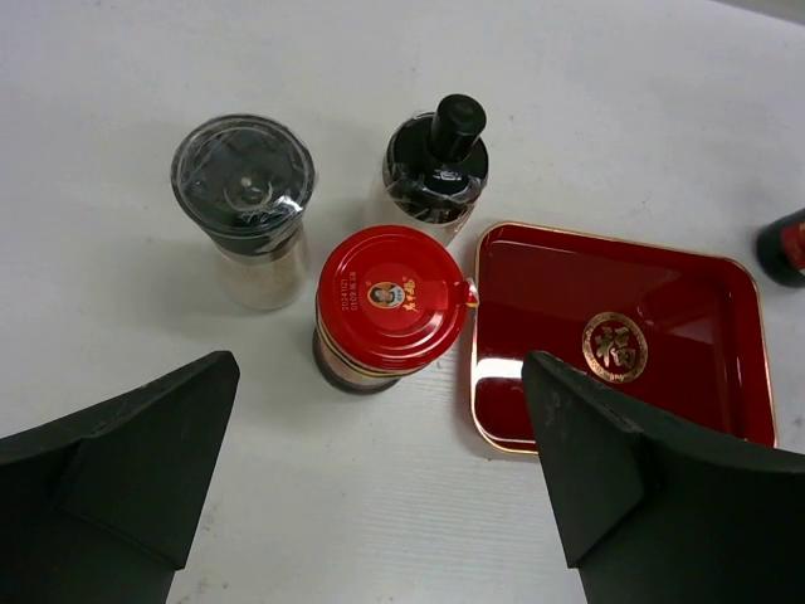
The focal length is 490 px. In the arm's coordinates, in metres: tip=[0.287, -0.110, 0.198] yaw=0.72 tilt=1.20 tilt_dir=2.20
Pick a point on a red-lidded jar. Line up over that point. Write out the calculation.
Red-lidded jar: pixel (395, 296)
Where the gripper would land: (327, 419)
Gap right in the image ≈ 0.017 m
Gap up in the image ≈ 0.040 m
Image right, in the arm's axes = (cos(yaw), sin(yaw)) = (cos(0.72), sin(0.72)) = (0.752, 0.659)
Image up, in the arm's axes = (-sin(yaw), cos(yaw)) = (-0.659, 0.752)
Move = gap right × image right + gap up × image up = 0.017 × (0.752, 0.659) + 0.040 × (-0.659, 0.752) = (-0.014, 0.041) m
Target = tip + move = (0.287, -0.110) + (-0.014, 0.041) = (0.273, -0.069) m
Length of the move = √((-0.014)² + 0.041²) = 0.043 m
Lined up already (within 0.02 m)? 0.043 ≥ 0.02, so no
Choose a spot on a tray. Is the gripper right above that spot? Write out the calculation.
Tray: pixel (647, 317)
Where the gripper would land: (327, 419)
Gap right in the image ≈ 0.248 m
Gap up in the image ≈ 0.081 m
Image right, in the arm's axes = (cos(yaw), sin(yaw)) = (cos(0.72), sin(0.72)) = (0.752, 0.659)
Image up, in the arm's axes = (-sin(yaw), cos(yaw)) = (-0.659, 0.752)
Move = gap right × image right + gap up × image up = 0.248 × (0.752, 0.659) + 0.081 × (-0.659, 0.752) = (0.133, 0.224) m
Target = tip + move = (0.287, -0.110) + (0.133, 0.224) = (0.420, 0.114) m
Length of the move = √(0.133² + 0.224²) = 0.261 m
Lined up (within 0.02 m)? 0.261 ≥ 0.02, so no
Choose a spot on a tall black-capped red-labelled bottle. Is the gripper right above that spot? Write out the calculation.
Tall black-capped red-labelled bottle: pixel (781, 239)
Where the gripper would land: (327, 419)
Gap right in the image ≈ 0.366 m
Gap up in the image ≈ 0.147 m
Image right, in the arm's axes = (cos(yaw), sin(yaw)) = (cos(0.72), sin(0.72)) = (0.752, 0.659)
Image up, in the arm's axes = (-sin(yaw), cos(yaw)) = (-0.659, 0.752)
Move = gap right × image right + gap up × image up = 0.366 × (0.752, 0.659) + 0.147 × (-0.659, 0.752) = (0.178, 0.352) m
Target = tip + move = (0.287, -0.110) + (0.178, 0.352) = (0.465, 0.242) m
Length of the move = √(0.178² + 0.352²) = 0.394 m
Lined up (within 0.02 m)? 0.394 ≥ 0.02, so no
